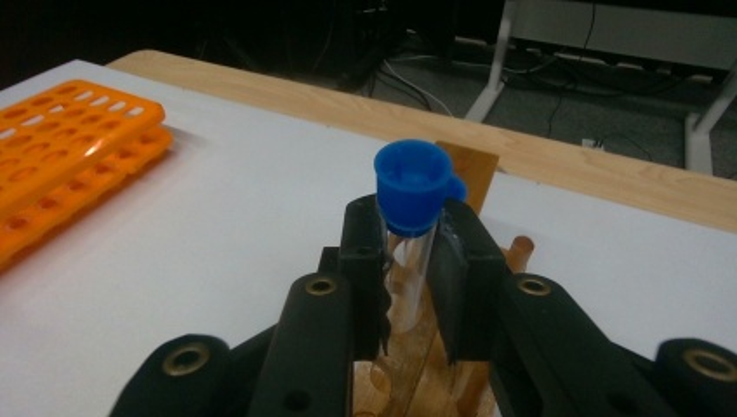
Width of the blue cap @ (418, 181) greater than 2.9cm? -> no
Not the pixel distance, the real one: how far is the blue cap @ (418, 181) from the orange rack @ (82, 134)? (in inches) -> 12.5in
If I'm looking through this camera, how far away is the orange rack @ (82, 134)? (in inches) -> 11.5in
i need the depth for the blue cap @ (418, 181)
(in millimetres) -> 80mm
